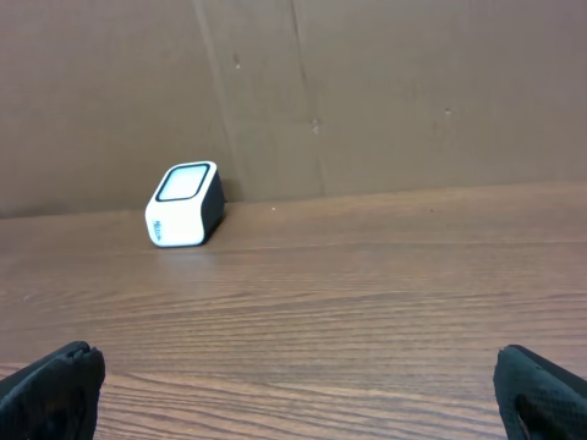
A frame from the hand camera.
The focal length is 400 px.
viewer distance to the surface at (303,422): 287 mm
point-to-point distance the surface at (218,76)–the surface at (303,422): 505 mm
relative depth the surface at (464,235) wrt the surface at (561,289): 114 mm
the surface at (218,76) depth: 611 mm
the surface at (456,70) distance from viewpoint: 515 mm
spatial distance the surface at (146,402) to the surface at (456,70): 521 mm
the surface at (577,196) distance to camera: 493 mm
